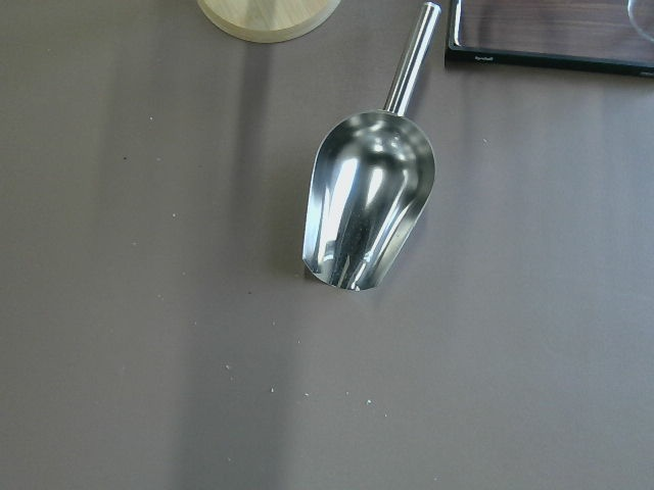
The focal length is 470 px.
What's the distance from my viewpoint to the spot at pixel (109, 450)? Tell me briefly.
The range from the camera to the spot at pixel (109, 450) is 39.2 cm.
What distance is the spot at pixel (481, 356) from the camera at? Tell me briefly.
The spot at pixel (481, 356) sits 39.2 cm from the camera.
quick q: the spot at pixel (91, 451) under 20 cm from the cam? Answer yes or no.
no
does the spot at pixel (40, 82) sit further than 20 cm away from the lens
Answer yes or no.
yes
